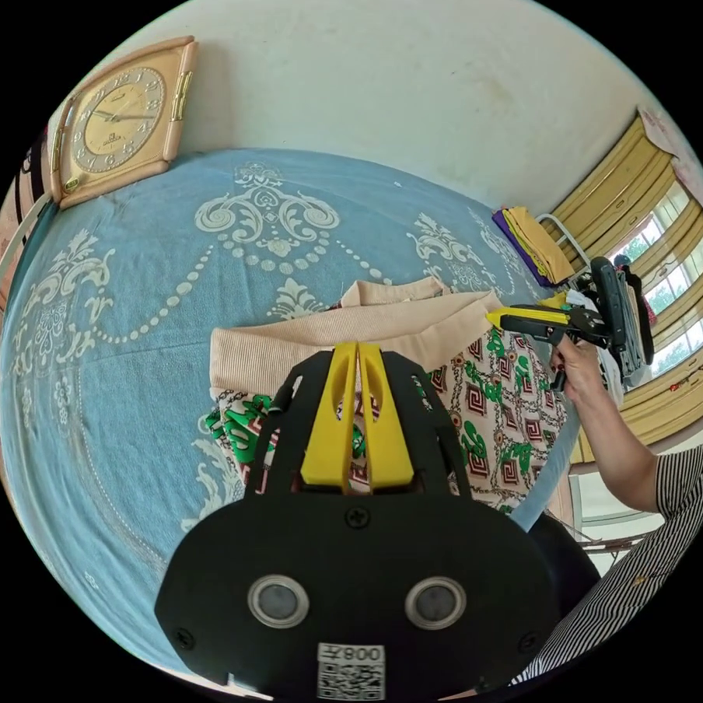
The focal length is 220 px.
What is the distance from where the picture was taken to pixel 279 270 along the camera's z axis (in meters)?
0.333

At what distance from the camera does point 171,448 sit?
0.605ft

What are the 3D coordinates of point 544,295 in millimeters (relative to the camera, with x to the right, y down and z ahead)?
(908, -266, 761)

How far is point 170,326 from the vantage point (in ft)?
0.774

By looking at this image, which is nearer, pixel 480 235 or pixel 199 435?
pixel 199 435

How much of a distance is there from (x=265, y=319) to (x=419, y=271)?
1.136 feet

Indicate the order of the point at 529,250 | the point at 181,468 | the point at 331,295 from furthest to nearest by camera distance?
the point at 529,250, the point at 331,295, the point at 181,468

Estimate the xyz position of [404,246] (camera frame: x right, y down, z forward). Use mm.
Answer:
(126, -252, 477)

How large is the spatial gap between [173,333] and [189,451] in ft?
0.504

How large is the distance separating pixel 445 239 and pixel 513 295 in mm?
325

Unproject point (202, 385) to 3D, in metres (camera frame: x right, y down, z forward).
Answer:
(-0.182, 0.041, 0.228)

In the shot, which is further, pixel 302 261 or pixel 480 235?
pixel 480 235

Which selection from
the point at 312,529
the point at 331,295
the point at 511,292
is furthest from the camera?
the point at 511,292

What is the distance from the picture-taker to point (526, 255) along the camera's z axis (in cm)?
83.0

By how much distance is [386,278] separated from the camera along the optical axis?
16.11 inches

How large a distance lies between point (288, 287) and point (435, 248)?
42.3 centimetres

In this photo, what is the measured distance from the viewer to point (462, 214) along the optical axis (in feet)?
2.462

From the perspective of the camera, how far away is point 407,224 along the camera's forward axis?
52.7 centimetres

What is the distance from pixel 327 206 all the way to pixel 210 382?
443 mm

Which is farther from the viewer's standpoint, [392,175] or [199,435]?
[392,175]

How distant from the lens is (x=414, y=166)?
722 mm

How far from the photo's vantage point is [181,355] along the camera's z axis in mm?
231

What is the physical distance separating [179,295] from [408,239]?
0.507 meters
